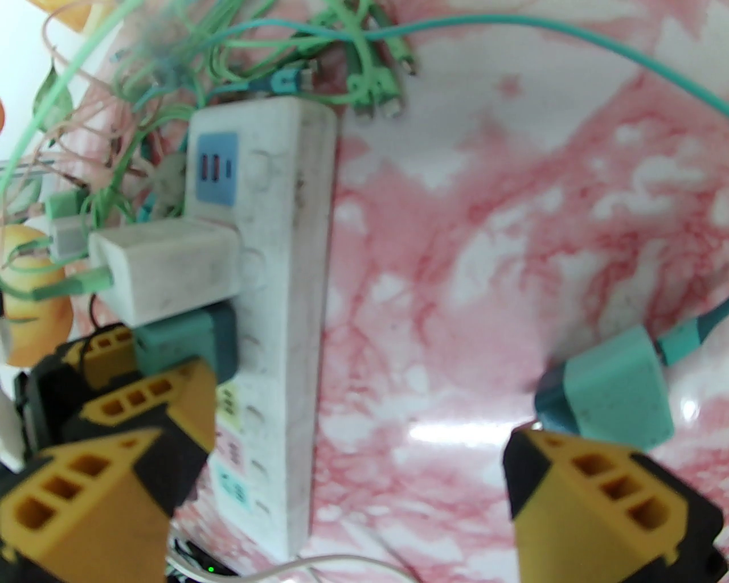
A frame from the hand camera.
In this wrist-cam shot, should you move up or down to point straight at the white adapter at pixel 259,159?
up
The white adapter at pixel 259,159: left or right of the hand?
left
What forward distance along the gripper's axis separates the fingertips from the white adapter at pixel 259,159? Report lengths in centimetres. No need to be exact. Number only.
10
